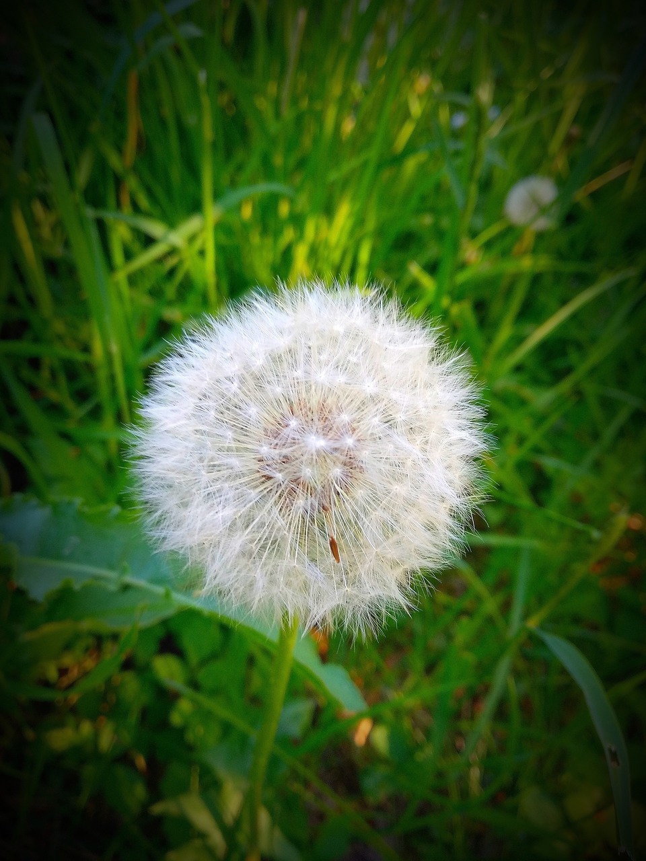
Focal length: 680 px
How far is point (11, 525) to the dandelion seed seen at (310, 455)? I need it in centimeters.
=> approximately 5 cm
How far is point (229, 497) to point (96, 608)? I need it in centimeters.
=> approximately 4 cm
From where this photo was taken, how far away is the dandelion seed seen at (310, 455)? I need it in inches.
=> approximately 3 in
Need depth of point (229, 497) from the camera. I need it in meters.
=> approximately 0.08 m
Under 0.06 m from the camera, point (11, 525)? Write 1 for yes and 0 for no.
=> 0
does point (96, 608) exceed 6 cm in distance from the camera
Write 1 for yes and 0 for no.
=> 1
